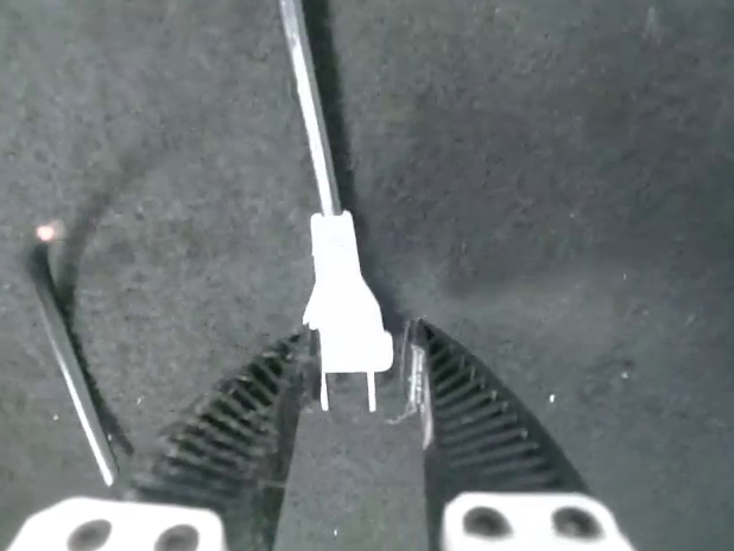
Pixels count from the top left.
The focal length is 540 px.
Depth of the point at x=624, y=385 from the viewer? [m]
The point at x=624, y=385 sits 0.145 metres from the camera.
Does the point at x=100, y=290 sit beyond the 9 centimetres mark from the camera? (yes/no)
yes
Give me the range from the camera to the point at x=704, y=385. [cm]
The estimated depth of the point at x=704, y=385 from the camera is 14.4 centimetres.
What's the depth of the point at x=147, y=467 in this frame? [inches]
From the viewpoint of this photo, the point at x=147, y=467 is 3.4 inches away.
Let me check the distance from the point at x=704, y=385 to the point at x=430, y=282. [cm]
The straight-line distance between the point at x=704, y=385 and the point at x=430, y=282 is 7.8 centimetres.
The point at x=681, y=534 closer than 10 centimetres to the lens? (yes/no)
no
